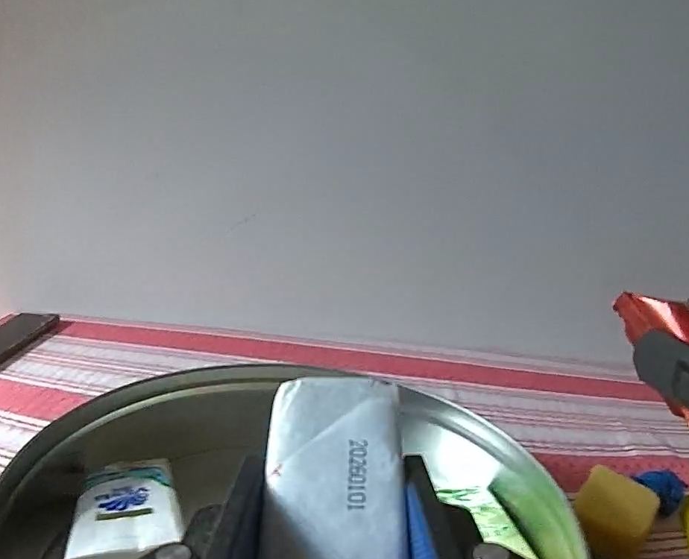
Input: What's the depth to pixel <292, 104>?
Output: Around 18.1 inches.
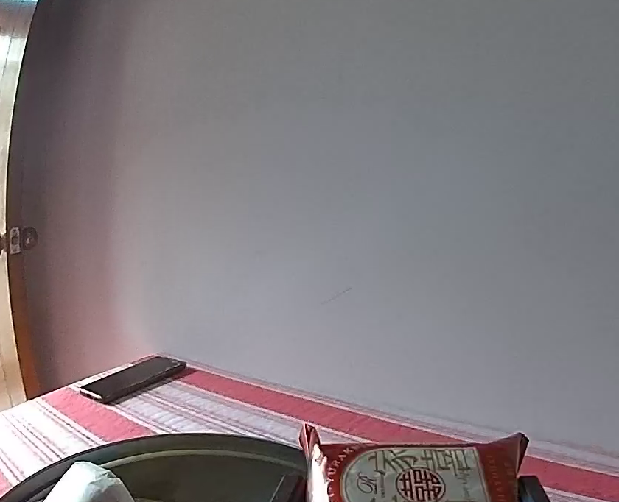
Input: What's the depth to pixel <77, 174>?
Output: Around 32.8 inches.
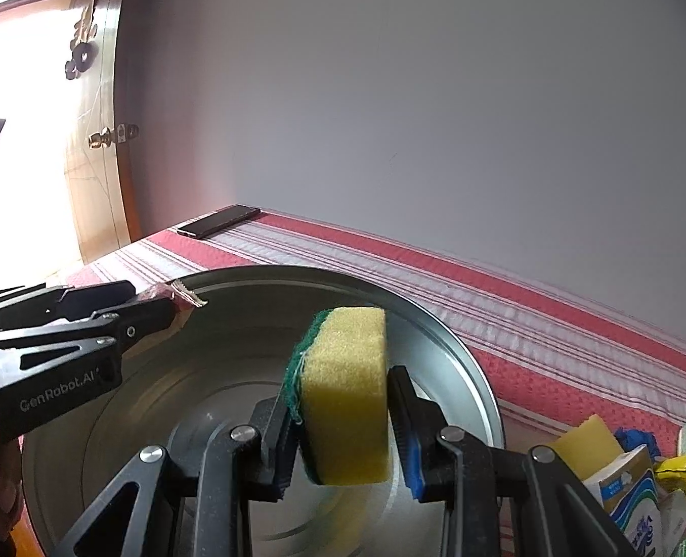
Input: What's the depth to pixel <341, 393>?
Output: Around 3.5 inches.
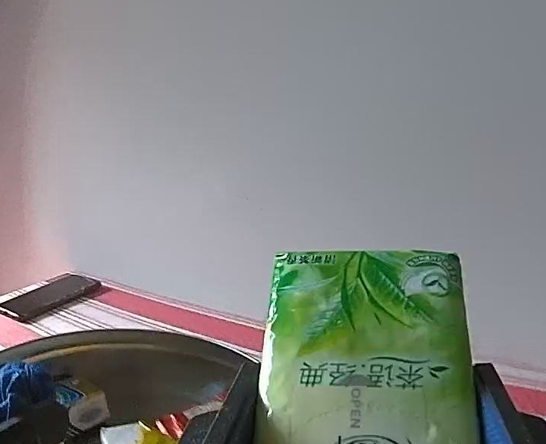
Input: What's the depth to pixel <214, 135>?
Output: Around 21.5 inches.
